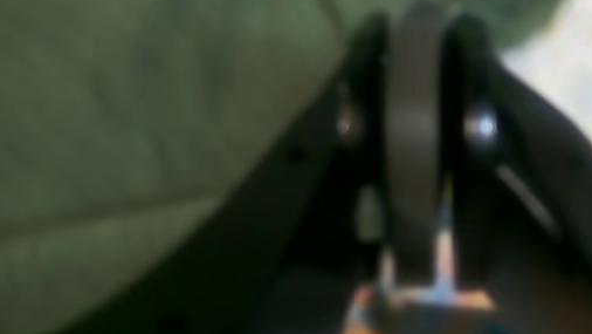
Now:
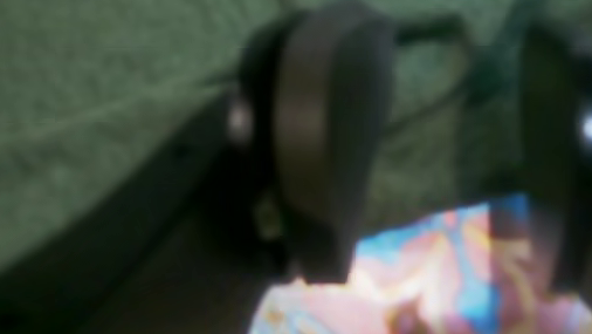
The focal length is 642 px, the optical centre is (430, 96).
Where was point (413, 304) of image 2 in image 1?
hidden
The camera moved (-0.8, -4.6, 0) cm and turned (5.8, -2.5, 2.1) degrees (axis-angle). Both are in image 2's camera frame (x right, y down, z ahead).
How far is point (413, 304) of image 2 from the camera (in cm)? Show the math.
Match in image 1: hidden, so can't triangulate
Depth ≈ 17.7 cm
